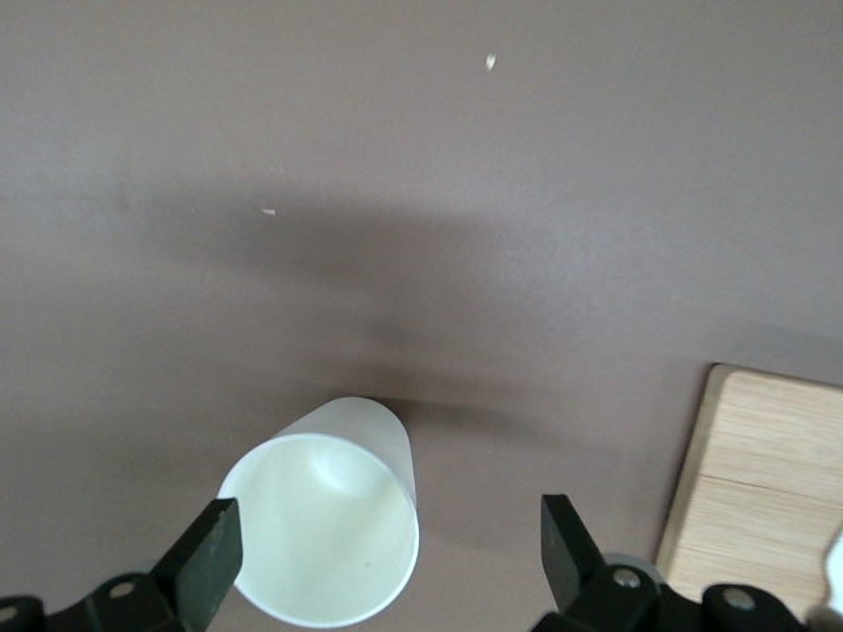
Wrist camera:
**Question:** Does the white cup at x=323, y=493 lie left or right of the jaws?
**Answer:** left

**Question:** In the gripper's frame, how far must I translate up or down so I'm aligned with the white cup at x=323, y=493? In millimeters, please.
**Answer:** 39 millimeters down

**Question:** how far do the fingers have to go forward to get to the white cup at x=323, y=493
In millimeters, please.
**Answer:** 88 millimeters

